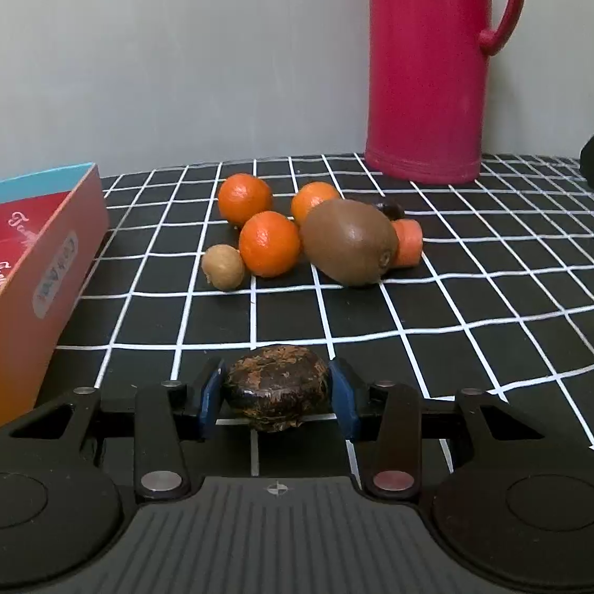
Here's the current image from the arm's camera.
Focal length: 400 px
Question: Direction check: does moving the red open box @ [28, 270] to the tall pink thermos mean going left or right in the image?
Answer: right

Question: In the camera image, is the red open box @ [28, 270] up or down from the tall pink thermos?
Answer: down

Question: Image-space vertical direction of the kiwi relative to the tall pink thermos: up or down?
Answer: down

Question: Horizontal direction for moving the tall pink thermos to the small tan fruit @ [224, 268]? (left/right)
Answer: left

